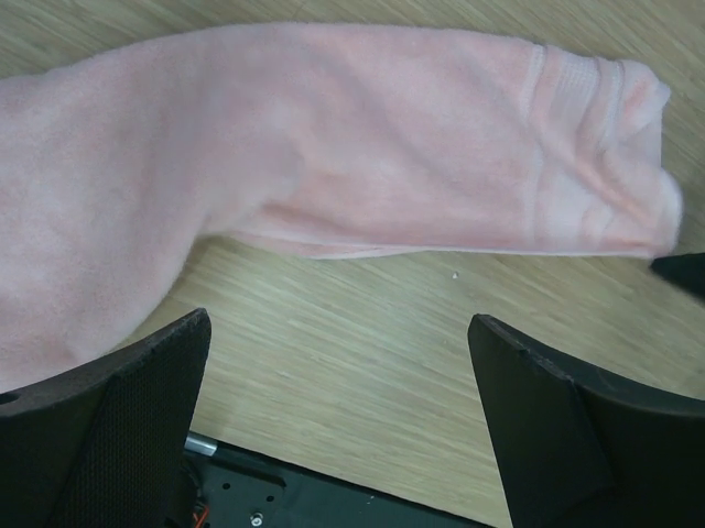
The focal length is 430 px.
Question: Depth estimate for pixel (621, 265), please.
Answer: 41.1 cm

Question: I want the one farther from the camera, pixel (379, 39) or pixel (566, 506).
Answer: pixel (379, 39)

Question: Find the depth of pixel (50, 347).
Answer: 30.3 cm

Question: Find the distance between pixel (143, 106) and the camera.
Answer: 29.5 cm

Question: From this vantage point, how far off is pixel (654, 154)?
Answer: 38.0 cm

Question: Are the camera and pixel (505, 172) separated by more than 60 cm? (Y/N)
Answer: N

Question: Can you measure pixel (505, 172) to pixel (50, 347)?
Answer: 37.3 cm

